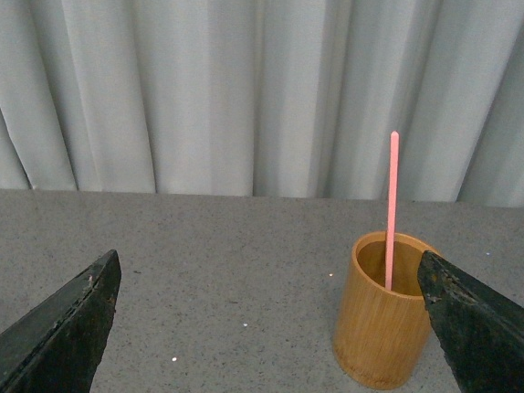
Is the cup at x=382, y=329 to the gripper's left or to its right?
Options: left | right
right
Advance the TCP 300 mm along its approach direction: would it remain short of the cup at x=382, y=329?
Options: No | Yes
No
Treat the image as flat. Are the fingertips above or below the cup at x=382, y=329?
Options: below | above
above
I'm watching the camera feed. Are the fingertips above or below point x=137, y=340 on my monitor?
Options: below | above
above
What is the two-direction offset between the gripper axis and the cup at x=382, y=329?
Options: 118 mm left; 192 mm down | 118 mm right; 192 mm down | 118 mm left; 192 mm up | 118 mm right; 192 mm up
118 mm right; 192 mm down
